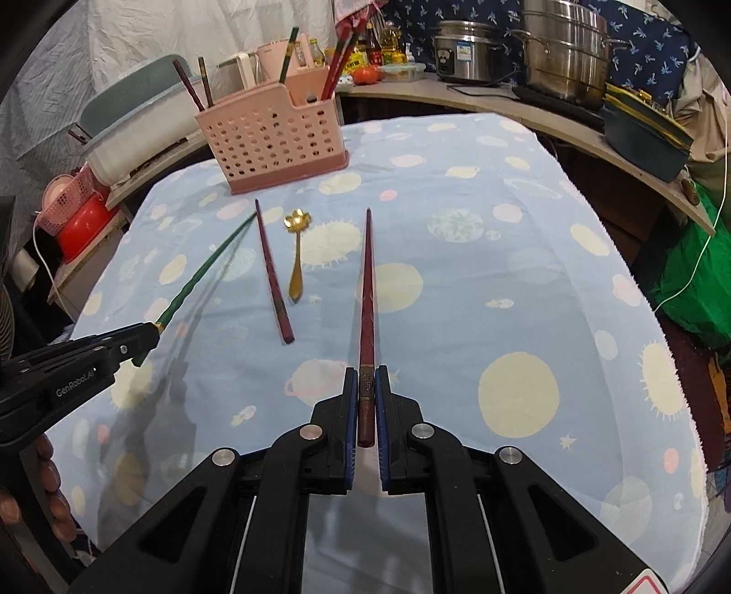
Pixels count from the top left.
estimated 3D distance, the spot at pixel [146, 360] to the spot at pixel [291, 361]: 158 millimeters
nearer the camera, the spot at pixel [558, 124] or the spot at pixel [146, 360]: the spot at pixel [146, 360]
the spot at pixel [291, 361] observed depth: 188 millimeters
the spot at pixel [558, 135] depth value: 402 millimeters
